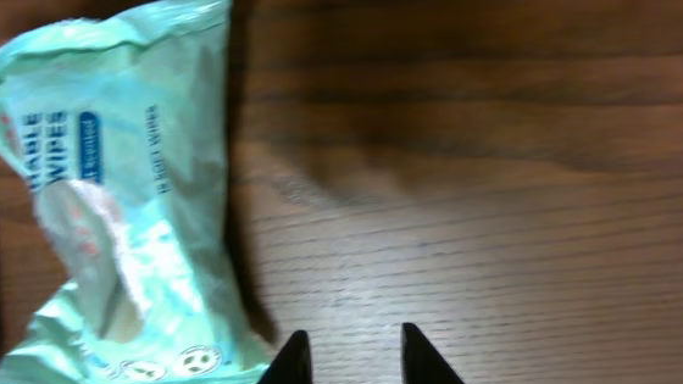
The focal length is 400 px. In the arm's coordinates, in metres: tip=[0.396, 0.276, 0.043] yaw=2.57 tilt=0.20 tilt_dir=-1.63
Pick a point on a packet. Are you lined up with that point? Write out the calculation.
Packet: pixel (93, 104)
Spot straight below the gripper: (359, 279)
Offset right in the picture ~ -0.079 m
Offset up in the picture ~ 0.061 m
Picture right, in the arm's axes = (cos(yaw), sin(yaw)) = (cos(2.57), sin(2.57)) = (-0.841, 0.541)
Picture up, in the arm's axes = (-sin(yaw), cos(yaw)) = (-0.541, -0.841)
Move = offset right * picture right + offset up * picture up = -0.079 * (-0.841, 0.541) + 0.061 * (-0.541, -0.841) = (0.033, -0.094) m
Goal = tip + move = (0.396, 0.276) + (0.033, -0.094) = (0.429, 0.182) m
Length of the move = sqrt(0.033**2 + (-0.094)**2) = 0.100 m
Lined up (within 0.02 m)? 0.100 >= 0.02, so no
